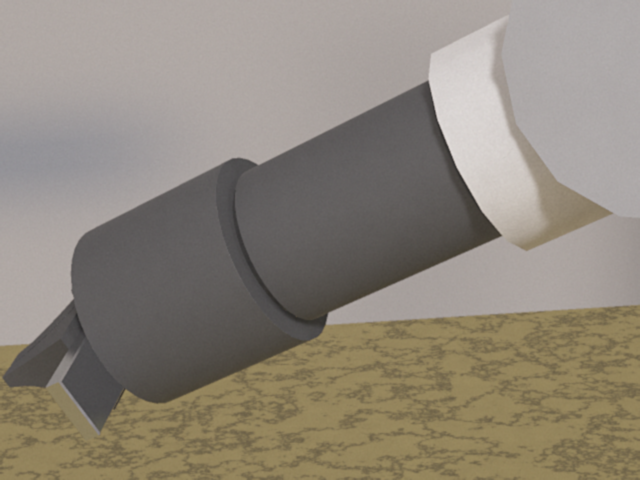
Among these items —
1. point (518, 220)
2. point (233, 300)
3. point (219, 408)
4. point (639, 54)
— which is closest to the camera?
point (639, 54)

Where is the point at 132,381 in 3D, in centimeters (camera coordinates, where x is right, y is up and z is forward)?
(-5.8, -4.4, 46.2)

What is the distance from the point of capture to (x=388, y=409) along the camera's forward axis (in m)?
3.74

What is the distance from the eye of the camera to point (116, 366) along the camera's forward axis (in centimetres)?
45.9

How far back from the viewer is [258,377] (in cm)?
406.1

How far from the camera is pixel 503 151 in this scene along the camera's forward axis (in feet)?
1.31

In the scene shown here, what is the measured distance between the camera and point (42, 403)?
3894 mm

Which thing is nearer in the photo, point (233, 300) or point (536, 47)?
point (536, 47)

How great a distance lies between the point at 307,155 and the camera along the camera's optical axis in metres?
0.44

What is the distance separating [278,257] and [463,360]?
3.76 metres

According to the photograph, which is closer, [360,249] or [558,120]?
[558,120]

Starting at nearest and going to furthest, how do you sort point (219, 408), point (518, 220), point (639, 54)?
point (639, 54)
point (518, 220)
point (219, 408)

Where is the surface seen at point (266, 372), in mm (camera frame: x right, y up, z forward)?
(-147, -365, 4107)

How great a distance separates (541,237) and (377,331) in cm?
409.5

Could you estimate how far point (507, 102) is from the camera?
39.9 cm

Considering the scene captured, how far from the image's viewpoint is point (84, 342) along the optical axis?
17.93 inches

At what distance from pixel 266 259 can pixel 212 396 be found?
3.50m

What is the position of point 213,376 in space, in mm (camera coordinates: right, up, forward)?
(-33, -43, 465)

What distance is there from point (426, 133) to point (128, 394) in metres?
3.60

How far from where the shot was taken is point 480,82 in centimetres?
40.4

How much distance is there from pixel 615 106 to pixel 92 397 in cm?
17.9

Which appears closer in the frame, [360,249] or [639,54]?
[639,54]

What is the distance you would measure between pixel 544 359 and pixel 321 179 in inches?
148.59
